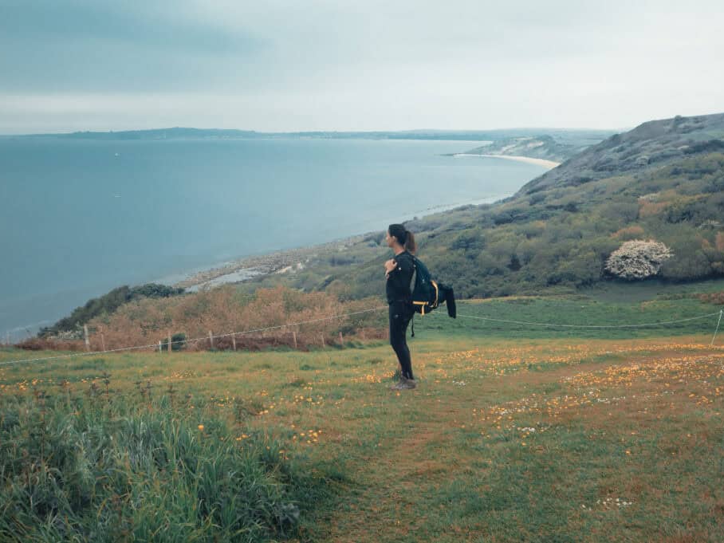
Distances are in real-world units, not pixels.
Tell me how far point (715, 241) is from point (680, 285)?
7.07 m

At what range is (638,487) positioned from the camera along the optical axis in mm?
5987

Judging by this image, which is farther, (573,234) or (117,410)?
(573,234)

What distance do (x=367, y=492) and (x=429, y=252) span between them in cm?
6686

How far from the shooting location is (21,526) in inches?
191

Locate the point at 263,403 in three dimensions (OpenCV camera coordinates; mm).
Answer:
(-1689, 2275, 10185)

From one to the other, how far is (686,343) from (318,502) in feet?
69.3

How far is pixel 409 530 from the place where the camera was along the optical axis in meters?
5.55

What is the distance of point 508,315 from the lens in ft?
122

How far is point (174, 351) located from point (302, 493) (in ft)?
53.0

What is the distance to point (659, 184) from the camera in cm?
7509

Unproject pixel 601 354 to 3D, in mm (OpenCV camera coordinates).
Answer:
(7059, 2446, 17222)

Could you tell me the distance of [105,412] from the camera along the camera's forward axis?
6.95 meters

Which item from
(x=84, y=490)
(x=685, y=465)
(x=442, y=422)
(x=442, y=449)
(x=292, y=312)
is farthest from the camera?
(x=292, y=312)

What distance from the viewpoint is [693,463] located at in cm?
646

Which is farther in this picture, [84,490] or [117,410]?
[117,410]

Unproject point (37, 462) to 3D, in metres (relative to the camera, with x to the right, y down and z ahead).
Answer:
(-2.97, 1.74, 5.47)

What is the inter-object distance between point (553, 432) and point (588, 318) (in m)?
28.8

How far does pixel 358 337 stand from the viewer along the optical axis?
27.6m

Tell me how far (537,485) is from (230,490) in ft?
10.6

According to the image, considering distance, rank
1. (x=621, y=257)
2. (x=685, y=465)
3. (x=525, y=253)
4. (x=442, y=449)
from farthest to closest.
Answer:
(x=525, y=253), (x=621, y=257), (x=442, y=449), (x=685, y=465)

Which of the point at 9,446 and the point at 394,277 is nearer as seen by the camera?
the point at 9,446

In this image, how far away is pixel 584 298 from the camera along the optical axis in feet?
146
